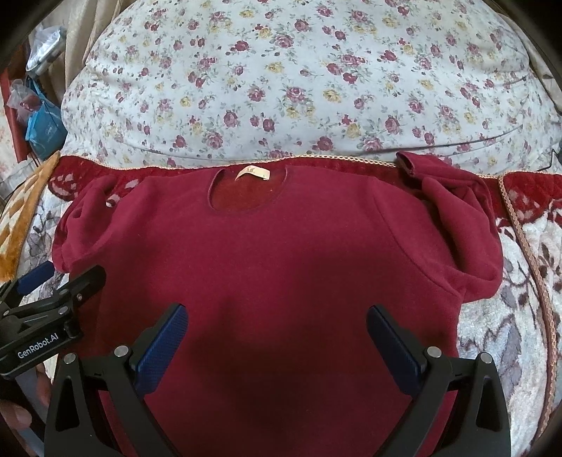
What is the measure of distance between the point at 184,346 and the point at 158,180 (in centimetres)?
24.9

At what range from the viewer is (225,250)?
0.189 meters

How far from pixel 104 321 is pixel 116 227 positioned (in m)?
0.126

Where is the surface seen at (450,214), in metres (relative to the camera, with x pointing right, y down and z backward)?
(0.168, -0.026, -0.159)

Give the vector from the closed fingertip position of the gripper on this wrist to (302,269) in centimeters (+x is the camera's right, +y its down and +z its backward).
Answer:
(1.8, -1.5, -3.8)

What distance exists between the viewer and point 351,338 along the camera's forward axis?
124 mm

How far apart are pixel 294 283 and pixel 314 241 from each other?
0.046m

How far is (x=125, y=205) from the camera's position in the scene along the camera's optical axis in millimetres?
246

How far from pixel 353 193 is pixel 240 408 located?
227 millimetres

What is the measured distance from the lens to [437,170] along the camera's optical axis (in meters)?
0.223

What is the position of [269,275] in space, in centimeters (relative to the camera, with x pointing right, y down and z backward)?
(-0.6, 2.6, -16.6)

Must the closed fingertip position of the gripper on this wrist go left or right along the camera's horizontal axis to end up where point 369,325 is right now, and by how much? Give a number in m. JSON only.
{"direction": "right", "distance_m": 0.049}

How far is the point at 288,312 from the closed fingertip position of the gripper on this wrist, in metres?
0.020

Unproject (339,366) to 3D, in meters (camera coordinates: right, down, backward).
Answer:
(0.038, 0.076, -0.113)

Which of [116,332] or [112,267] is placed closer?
[116,332]

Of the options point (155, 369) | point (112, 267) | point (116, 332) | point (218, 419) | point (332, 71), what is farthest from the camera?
point (332, 71)

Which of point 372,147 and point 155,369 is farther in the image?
point 372,147

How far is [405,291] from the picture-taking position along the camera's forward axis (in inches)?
5.33

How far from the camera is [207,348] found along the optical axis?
0.129 meters

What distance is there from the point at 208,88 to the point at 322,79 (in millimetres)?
194

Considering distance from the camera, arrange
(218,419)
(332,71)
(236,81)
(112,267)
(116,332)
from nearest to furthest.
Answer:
(218,419) < (116,332) < (112,267) < (332,71) < (236,81)

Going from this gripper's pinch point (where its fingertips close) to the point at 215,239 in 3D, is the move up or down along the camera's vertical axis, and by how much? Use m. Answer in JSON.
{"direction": "up", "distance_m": 0.038}

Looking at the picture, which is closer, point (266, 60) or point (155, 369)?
point (155, 369)

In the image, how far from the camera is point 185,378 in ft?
0.375

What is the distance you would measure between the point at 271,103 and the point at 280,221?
21.5 cm

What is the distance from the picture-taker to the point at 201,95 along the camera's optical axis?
0.301 meters

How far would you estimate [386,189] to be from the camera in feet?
0.737
